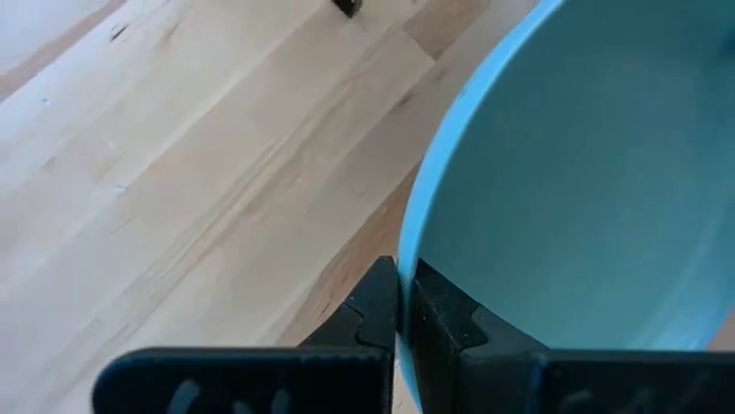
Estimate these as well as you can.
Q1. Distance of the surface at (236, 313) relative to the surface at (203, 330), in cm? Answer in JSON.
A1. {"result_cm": 2.3}

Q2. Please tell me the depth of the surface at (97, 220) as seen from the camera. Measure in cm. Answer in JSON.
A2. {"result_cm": 24.0}

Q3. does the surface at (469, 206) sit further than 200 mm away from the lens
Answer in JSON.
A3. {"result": false}

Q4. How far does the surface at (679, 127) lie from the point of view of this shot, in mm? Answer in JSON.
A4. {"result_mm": 127}

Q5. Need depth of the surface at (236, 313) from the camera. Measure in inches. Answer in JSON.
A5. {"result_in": 10.1}

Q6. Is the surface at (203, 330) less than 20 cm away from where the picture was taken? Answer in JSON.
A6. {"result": false}

